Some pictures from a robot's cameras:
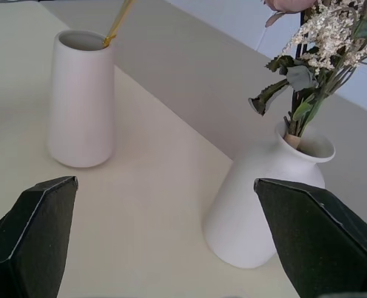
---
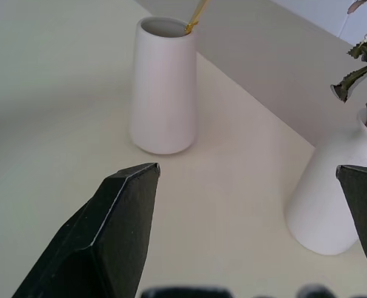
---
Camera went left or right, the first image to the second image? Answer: Left.
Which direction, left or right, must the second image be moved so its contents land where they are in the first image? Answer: Left.
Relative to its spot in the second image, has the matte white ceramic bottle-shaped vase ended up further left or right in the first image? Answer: Left.
